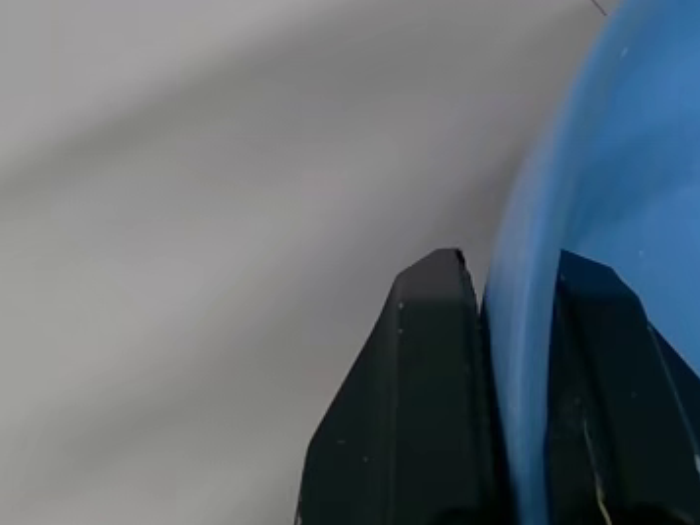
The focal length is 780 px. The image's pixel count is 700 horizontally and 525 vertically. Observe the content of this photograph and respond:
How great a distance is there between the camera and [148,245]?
130 millimetres

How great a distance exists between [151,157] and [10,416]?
0.150ft

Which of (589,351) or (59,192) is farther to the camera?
(59,192)

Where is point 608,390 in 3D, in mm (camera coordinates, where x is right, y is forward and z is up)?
(21, 64, -11)

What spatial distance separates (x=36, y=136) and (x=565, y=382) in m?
0.101

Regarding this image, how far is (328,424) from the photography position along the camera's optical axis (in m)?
0.067

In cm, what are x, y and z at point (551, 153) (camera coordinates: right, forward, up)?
(1.8, 6.8, 1.0)

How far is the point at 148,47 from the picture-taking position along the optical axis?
5.50 inches

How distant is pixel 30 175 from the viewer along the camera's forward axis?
5.10 inches

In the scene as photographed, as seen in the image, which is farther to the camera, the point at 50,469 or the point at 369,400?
the point at 50,469

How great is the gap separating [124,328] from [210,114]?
40 mm

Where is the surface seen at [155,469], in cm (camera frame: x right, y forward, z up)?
(-2.8, 12.0, -3.0)

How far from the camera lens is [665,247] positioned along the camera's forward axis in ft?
0.379

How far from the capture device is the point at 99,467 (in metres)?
0.119

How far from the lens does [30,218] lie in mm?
128

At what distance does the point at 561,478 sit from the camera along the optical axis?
0.206 ft

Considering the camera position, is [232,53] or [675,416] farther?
[232,53]

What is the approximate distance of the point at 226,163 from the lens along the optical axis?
0.448ft

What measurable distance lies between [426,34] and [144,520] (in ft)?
0.326

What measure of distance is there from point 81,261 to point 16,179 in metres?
0.017

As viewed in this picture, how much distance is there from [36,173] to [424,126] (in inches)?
2.67
